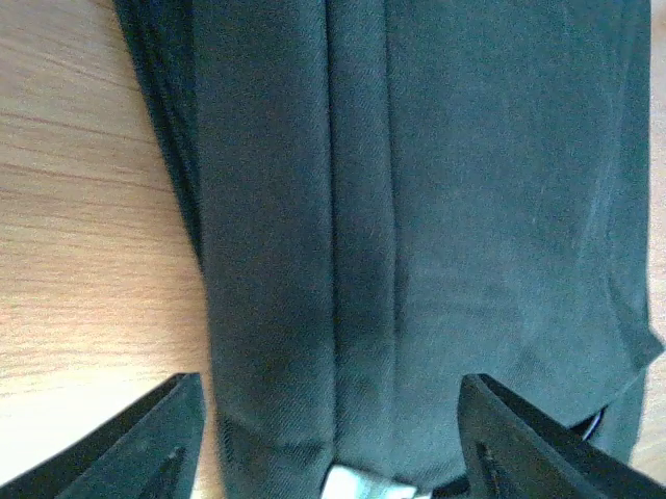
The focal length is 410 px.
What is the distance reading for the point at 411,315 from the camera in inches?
4.57

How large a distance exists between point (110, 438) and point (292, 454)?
61mm

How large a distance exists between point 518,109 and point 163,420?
14.0 cm

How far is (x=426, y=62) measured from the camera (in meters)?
0.116

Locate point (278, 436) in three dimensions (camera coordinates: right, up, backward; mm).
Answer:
(-14, -51, -113)

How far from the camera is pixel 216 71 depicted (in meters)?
0.121

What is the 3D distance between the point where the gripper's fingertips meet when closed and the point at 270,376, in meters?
0.026

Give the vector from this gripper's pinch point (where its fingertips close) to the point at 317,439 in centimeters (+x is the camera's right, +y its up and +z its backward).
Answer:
(-0.4, -1.7, -1.5)

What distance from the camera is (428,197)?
4.59 inches

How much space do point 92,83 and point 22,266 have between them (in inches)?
2.84

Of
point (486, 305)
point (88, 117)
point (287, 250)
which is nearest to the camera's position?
point (287, 250)

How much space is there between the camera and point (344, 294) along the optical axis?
0.359ft

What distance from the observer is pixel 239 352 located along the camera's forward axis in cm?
12.2

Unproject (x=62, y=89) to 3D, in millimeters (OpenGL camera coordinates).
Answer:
(-97, 59, -147)

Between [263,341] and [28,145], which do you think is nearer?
[263,341]

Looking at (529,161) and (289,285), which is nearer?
(289,285)

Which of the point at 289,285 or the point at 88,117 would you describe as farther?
the point at 88,117

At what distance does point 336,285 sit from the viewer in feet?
0.358

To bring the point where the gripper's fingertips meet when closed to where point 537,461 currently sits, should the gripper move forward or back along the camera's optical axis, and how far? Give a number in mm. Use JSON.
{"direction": "back", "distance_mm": 37}

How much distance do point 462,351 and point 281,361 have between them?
0.056 meters

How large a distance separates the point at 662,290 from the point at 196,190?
57.2 centimetres

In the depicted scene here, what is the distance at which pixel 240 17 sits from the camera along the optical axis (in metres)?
0.112

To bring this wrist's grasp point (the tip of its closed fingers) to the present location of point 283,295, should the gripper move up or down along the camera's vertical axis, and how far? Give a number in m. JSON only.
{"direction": "up", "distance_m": 0.022}

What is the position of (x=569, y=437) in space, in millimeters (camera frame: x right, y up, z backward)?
(37, -29, -62)

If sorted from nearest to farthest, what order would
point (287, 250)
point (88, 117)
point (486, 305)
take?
point (287, 250), point (486, 305), point (88, 117)

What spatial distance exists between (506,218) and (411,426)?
7.3 cm

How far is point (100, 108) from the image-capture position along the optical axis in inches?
6.07
